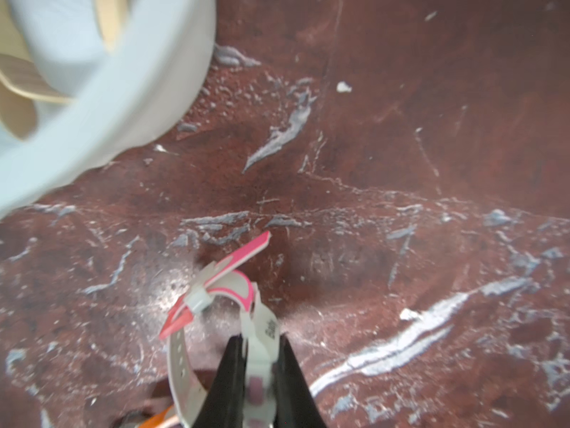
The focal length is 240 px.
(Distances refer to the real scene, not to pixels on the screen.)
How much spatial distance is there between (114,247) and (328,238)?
94 millimetres

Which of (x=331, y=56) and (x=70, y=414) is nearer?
(x=331, y=56)

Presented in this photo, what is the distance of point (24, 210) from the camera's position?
8.8cm

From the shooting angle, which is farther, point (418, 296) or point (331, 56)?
point (418, 296)

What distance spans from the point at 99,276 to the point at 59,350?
4.4 cm

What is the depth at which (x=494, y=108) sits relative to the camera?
0.346ft

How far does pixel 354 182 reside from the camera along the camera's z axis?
0.10 m

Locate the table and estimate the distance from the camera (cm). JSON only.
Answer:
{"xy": [402, 148], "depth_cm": 10.4}

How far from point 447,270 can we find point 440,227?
2.0 centimetres

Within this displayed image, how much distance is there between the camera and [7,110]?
6.7 centimetres

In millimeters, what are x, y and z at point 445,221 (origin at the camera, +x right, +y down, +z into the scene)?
(69, 3, 114)

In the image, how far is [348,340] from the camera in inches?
4.84

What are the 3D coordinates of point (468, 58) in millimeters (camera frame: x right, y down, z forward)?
(68, -55, 100)

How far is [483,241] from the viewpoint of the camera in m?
0.12

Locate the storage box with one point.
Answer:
(127, 111)

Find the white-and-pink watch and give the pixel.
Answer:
(242, 287)

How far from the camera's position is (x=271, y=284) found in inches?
4.36

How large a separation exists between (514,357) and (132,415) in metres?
0.20

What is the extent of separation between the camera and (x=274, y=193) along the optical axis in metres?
0.10
